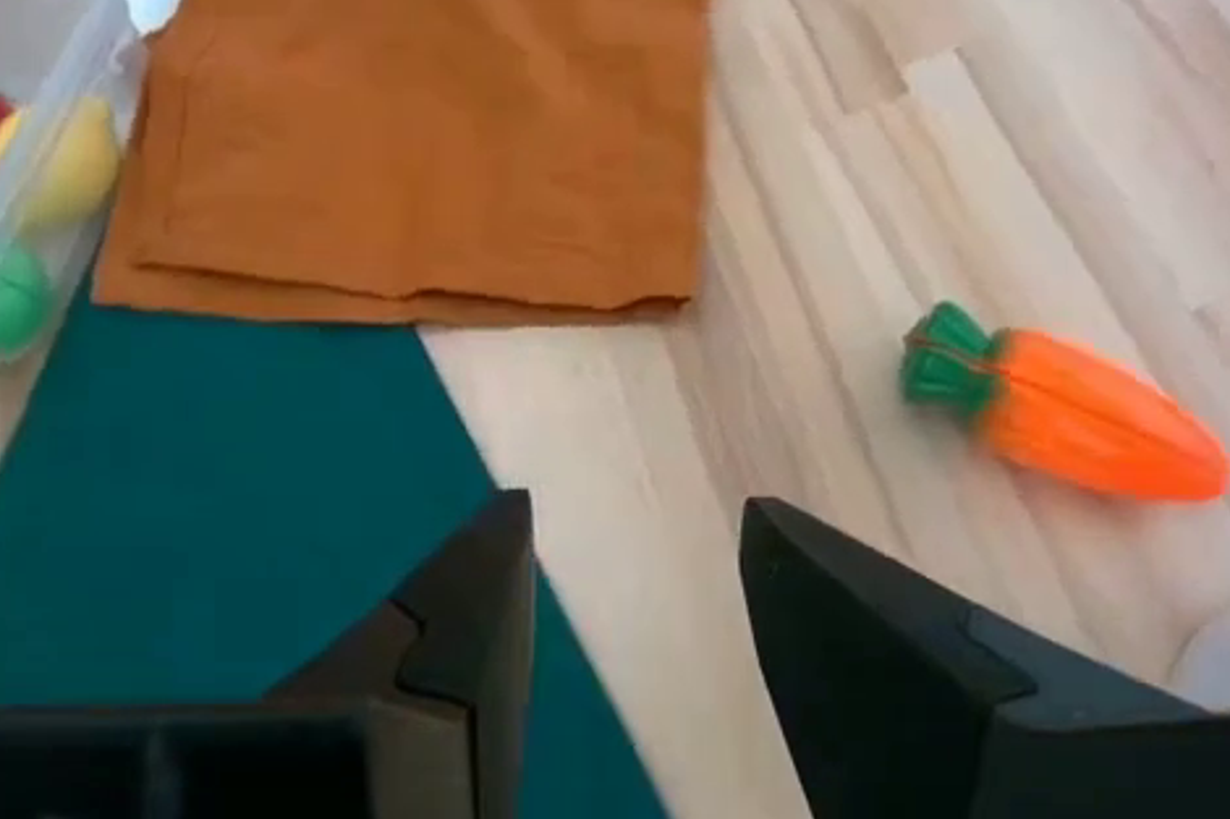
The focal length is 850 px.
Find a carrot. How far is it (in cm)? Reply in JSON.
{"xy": [1074, 406], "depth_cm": 23.9}
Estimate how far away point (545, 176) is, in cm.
32.2
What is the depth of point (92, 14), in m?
0.303
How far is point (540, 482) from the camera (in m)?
0.288
